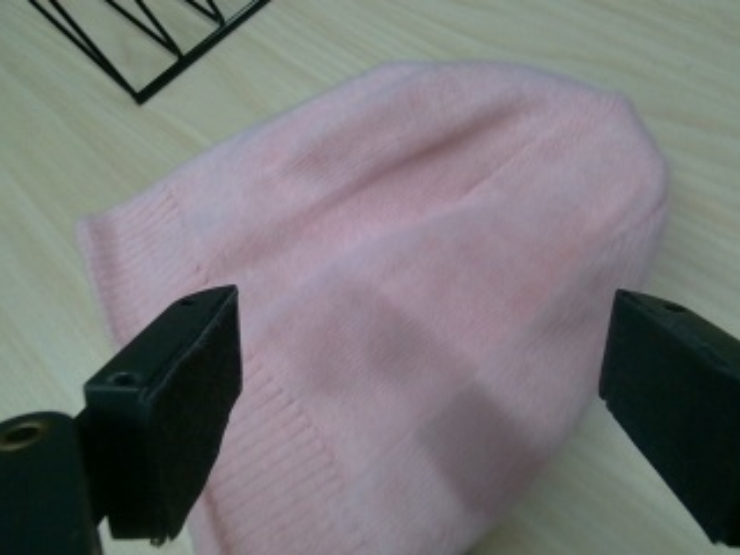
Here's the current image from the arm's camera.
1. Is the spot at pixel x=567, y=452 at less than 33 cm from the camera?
Yes.
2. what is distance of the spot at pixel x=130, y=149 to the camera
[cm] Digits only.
25.9
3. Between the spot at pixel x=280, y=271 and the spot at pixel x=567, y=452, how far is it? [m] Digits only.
0.120
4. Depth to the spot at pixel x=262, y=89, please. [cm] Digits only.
25.8
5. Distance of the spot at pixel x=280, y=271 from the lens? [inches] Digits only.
7.6
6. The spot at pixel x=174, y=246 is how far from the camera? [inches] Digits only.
8.5
